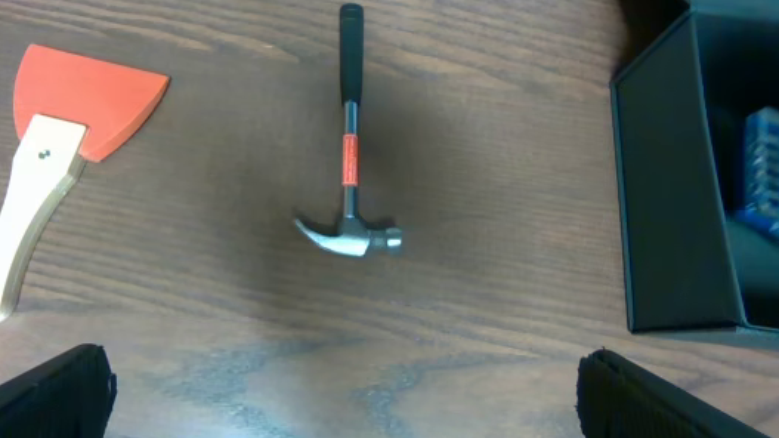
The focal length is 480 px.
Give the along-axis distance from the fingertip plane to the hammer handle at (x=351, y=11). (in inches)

For the fingertips to be even with the hammer handle at (x=351, y=11), the arm must advance 11.9 in.

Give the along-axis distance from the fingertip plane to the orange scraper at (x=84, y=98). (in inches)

For the fingertips to be even with the orange scraper at (x=84, y=98), the arm must advance 9.3 in.

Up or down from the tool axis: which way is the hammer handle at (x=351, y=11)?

To aim directly at the hammer handle at (x=351, y=11), the end effector must shift, in its own frame, up.

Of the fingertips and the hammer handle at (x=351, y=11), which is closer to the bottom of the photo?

The fingertips are closer to the bottom edge than the hammer handle at (x=351, y=11).

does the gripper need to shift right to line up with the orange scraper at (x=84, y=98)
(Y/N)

N

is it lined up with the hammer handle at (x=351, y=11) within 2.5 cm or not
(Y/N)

N

